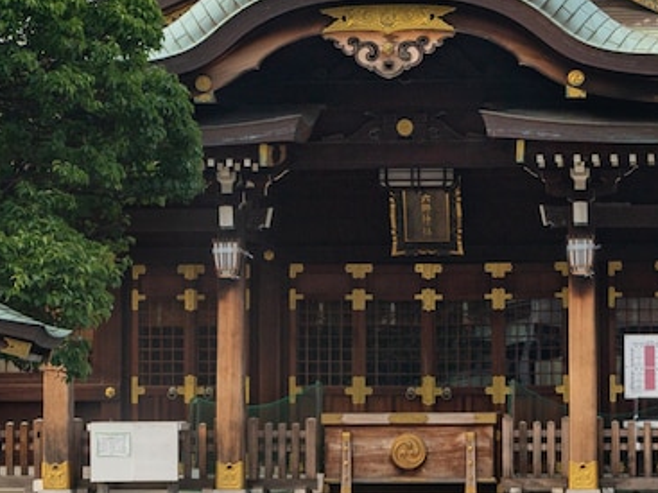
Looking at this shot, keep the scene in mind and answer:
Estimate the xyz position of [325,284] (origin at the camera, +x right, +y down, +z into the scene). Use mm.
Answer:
(-51, 564, 29602)

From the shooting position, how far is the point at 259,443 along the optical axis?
2745 centimetres

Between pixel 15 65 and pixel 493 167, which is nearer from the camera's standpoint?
pixel 15 65

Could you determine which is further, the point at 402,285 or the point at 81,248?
the point at 402,285

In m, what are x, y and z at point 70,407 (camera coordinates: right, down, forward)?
(-3.48, 2.17, 26.74)

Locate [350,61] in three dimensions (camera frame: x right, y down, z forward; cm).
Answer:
(30, -260, 2756)

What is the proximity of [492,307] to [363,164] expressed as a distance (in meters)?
3.61

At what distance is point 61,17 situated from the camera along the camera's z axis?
19.5 metres

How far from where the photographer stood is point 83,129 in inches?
803

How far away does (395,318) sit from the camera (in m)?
29.7

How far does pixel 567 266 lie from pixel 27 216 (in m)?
11.2

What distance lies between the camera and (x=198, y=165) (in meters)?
21.9

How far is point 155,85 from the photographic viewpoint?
21.0 metres

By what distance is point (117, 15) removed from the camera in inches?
807

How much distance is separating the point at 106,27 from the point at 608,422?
11043mm

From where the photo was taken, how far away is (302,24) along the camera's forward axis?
2615 cm

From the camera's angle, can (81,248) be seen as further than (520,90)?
No

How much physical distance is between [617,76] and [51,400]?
8.80 meters

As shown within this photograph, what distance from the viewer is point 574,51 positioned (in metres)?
25.8

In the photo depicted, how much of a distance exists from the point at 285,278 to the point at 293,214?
1.01 meters

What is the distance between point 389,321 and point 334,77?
4.10 m
